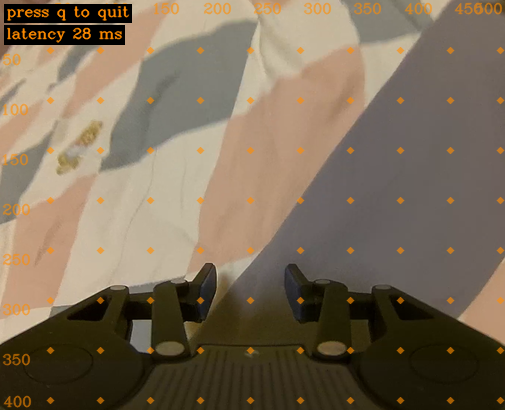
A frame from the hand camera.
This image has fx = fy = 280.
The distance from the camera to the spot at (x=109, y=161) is 9.0 inches.
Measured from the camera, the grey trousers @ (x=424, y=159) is 6.2 inches away.
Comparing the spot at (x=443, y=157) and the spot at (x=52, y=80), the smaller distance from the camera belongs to the spot at (x=443, y=157).
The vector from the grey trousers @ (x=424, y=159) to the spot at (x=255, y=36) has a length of 6.9 inches.
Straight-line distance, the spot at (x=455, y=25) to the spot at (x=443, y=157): 6.6 inches.
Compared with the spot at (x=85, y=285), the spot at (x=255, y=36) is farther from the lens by 1.2 inches.
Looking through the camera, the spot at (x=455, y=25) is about 7.0 inches away.
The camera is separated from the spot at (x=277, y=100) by 7.7 inches.
